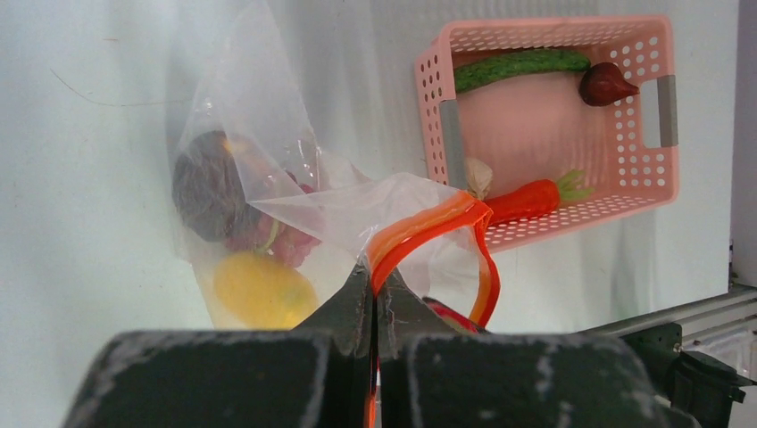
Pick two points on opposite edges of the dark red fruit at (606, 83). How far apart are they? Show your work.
True size ~ 5.1 cm
Edge pixels: (599, 64), (614, 103)
Size in the image = sqrt((614 - 599)**2 + (103 - 64)**2) = 42 px
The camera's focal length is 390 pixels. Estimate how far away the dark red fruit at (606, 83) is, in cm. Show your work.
Distance = focal length * true size / size in the image = 390 * 5.1 / 42 = 47.4 cm
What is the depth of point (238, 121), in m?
0.344
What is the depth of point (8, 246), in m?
0.298
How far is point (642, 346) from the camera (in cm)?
52.5
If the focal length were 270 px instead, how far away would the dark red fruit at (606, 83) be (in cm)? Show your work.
Distance = focal length * true size / size in the image = 270 * 5.1 / 42 = 32.8 cm
